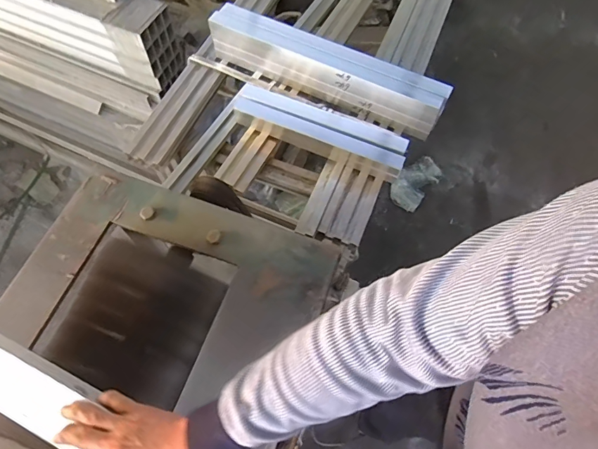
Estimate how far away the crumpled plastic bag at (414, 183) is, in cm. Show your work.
Opposite edges: (433, 160), (396, 205)
Actual span ≈ 24.1 cm
Span in the image = √((433 − 396)² + (205 − 160)²) = 58 px
Focal length ≈ 400 px
Distance from the camera = focal length × actual span / span in the image = 400 × 24.1 / 58 = 166.2 cm
